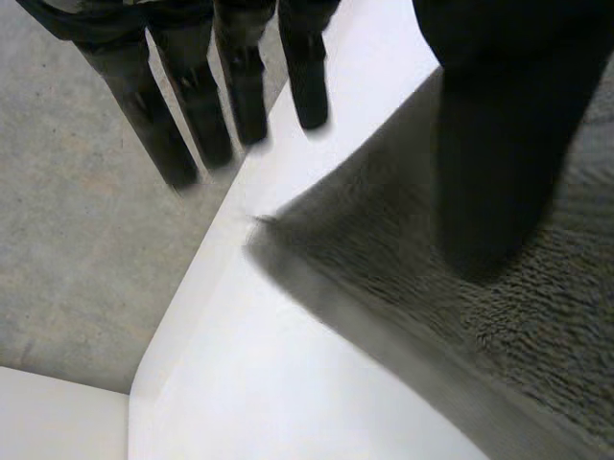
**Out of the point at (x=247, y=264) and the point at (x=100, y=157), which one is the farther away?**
the point at (x=100, y=157)

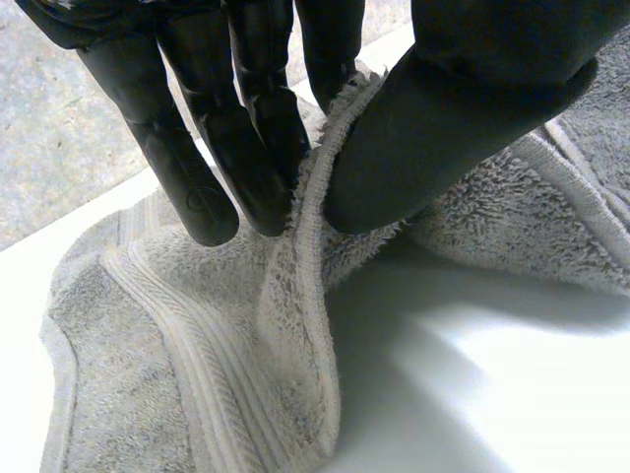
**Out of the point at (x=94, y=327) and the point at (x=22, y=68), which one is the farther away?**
the point at (x=22, y=68)

